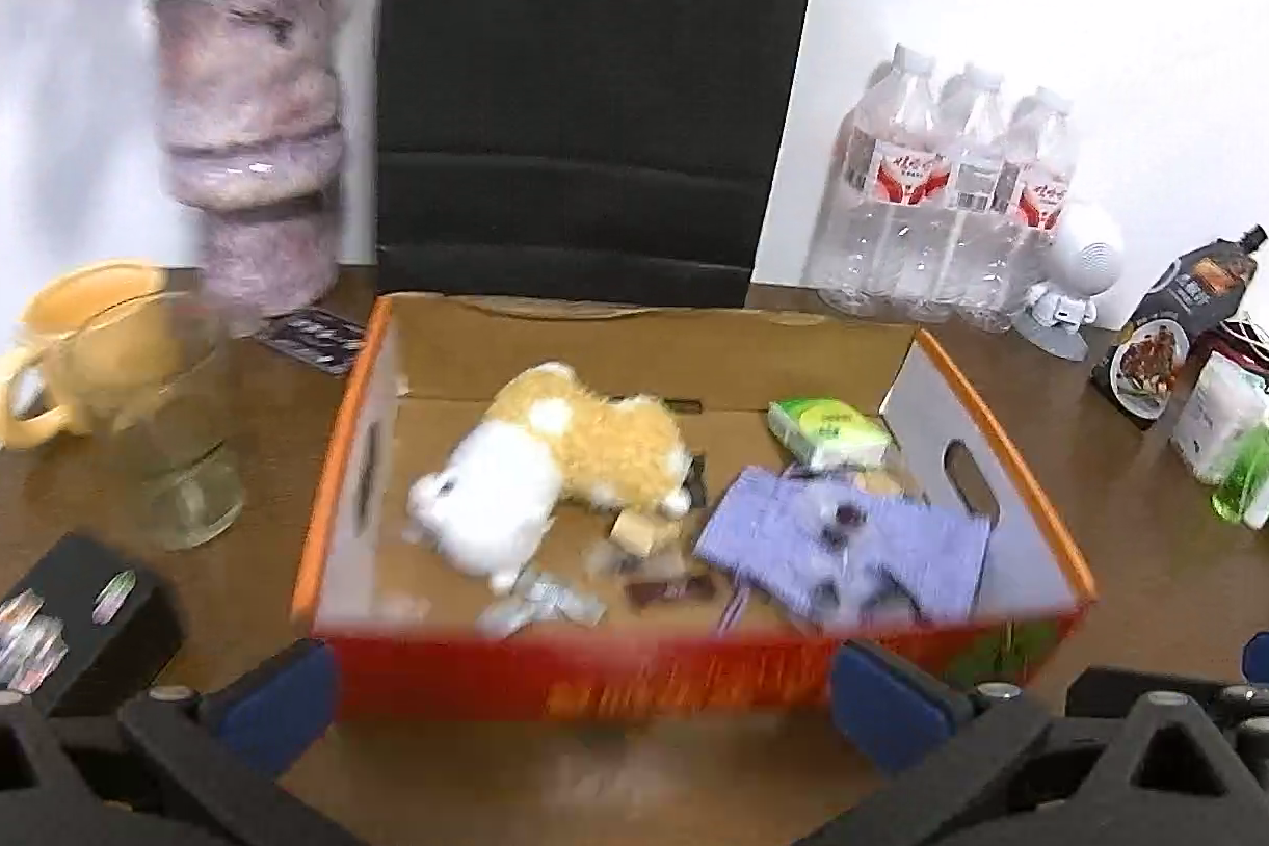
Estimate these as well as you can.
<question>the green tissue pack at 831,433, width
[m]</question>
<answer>I'd estimate 0.070 metres.</answer>
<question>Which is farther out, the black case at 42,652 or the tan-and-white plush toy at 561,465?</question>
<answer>The tan-and-white plush toy, I'd say.</answer>
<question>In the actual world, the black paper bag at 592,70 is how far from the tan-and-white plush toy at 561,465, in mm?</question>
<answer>That's roughly 241 millimetres.</answer>
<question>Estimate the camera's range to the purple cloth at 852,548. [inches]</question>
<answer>14.8 inches.</answer>
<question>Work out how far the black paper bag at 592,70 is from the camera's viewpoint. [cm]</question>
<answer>It's about 42.5 centimetres away.</answer>
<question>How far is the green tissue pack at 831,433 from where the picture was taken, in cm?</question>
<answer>Maybe 42.4 centimetres.</answer>
